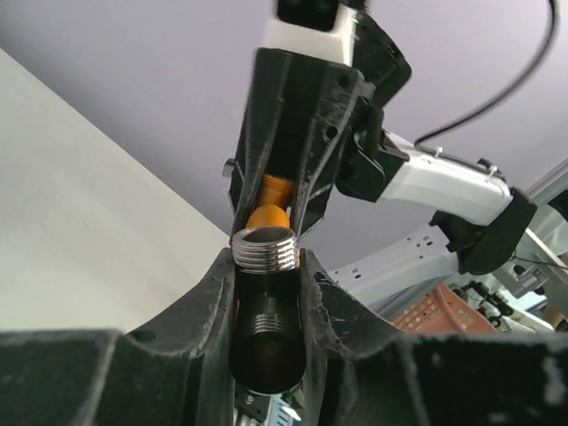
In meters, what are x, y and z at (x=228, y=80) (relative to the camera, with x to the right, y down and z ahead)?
(-0.106, -0.254, 0.773)

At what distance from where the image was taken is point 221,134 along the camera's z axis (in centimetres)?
81.2

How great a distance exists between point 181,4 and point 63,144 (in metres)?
0.330

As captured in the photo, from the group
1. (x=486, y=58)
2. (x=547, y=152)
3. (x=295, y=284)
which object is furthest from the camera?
(x=547, y=152)

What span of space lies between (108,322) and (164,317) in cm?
45.9

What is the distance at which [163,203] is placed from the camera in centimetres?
74.6

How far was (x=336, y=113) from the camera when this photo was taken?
0.245m

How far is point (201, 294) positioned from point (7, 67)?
0.826 metres

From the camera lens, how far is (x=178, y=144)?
0.829m

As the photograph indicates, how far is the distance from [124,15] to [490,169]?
686 mm

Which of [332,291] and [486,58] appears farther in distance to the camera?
[486,58]

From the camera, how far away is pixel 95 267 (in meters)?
0.533

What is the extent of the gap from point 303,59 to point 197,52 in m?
0.581

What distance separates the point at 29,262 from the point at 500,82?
30.97 inches

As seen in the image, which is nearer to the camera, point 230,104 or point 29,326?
point 29,326

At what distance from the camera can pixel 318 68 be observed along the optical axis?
0.810 feet

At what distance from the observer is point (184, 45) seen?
0.757 meters

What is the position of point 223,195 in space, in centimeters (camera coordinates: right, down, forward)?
(-12.9, -3.8, 86.2)

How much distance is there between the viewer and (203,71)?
0.771m

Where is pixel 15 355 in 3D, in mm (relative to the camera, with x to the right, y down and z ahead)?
(-22, 12, 32)

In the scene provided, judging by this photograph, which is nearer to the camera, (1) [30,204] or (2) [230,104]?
(1) [30,204]

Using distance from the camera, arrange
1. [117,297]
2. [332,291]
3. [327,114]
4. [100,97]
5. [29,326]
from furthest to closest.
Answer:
[100,97] > [117,297] > [29,326] > [327,114] > [332,291]

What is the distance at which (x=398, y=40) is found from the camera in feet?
2.337
